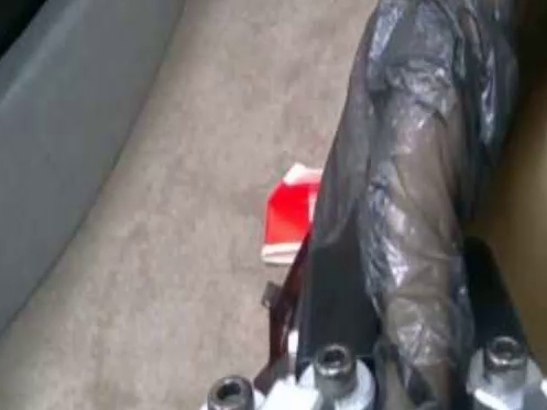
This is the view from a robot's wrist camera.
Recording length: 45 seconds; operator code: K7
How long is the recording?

45 seconds

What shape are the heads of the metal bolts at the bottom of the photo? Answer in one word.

Round

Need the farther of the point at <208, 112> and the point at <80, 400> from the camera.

the point at <208, 112>

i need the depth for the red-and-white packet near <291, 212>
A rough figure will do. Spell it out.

sixty-seven centimetres

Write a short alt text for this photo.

Gripper above a beige carpeted floor

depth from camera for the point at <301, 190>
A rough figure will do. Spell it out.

sixty-seven centimetres

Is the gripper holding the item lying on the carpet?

No, it isn't touching it

